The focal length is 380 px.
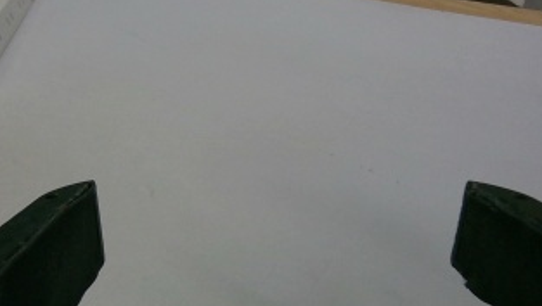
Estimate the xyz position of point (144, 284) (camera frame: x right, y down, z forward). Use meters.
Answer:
(-0.054, 0.057, 0.156)

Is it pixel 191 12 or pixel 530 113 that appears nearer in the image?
pixel 530 113

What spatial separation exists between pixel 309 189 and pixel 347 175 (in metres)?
0.02

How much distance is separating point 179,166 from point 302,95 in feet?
0.33

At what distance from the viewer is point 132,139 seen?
22.8cm

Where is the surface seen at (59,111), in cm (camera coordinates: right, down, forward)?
(-14.6, -2.9, 25.0)

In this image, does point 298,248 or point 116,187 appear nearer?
point 298,248

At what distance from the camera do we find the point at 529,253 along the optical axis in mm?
75

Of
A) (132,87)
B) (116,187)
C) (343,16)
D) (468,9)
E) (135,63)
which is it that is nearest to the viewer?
(116,187)

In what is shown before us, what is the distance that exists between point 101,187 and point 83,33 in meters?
0.21

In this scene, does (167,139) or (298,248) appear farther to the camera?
(167,139)

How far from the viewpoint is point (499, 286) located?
8.3 cm

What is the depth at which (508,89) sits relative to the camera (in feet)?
0.87

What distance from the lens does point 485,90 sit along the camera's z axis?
0.26 metres

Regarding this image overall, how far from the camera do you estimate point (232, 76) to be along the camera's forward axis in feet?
0.92

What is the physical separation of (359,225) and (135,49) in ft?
0.80

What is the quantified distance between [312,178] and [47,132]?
0.564ft

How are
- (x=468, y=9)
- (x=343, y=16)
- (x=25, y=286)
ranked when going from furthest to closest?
(x=468, y=9) > (x=343, y=16) > (x=25, y=286)

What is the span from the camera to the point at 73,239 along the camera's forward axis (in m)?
0.07

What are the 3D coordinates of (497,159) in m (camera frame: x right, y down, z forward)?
(0.123, 0.004, 0.214)

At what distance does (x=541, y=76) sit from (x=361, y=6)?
6.60 inches

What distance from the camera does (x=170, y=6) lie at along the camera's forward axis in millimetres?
390

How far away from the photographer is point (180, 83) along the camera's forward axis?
0.903ft
